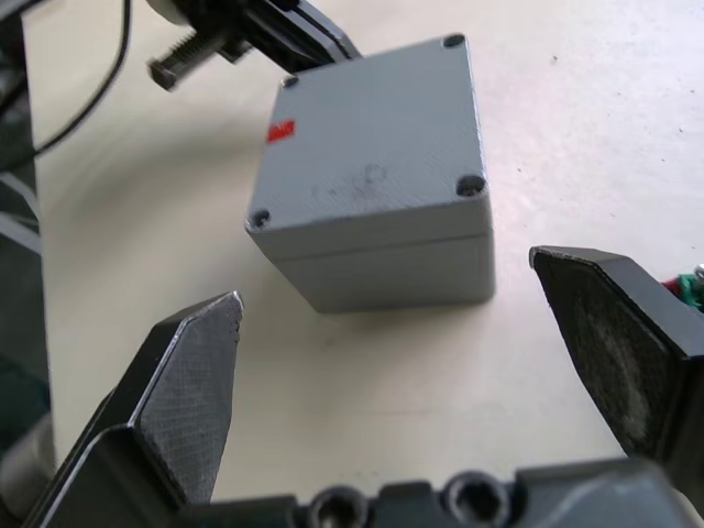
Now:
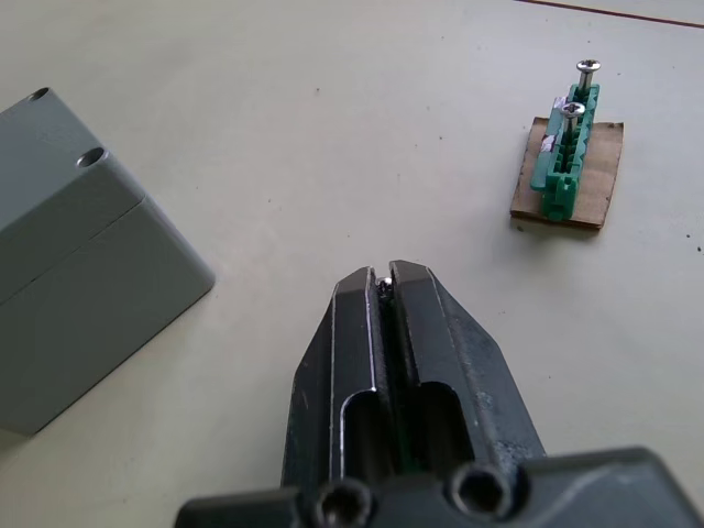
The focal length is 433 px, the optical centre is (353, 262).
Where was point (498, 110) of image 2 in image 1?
out of view
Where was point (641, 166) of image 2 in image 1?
out of view
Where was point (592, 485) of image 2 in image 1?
on the gripper
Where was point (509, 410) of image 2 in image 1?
on the gripper
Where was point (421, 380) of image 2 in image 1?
on the gripper
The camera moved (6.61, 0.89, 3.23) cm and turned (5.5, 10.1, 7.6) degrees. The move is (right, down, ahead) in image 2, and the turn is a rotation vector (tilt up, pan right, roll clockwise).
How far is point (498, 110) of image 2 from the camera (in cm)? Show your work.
Same point in image 1: out of view, so can't triangulate
Depth by eye ~ 16.8 cm
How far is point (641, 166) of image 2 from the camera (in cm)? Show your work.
Same point in image 1: out of view, so can't triangulate
Depth by eye ~ 14.2 cm
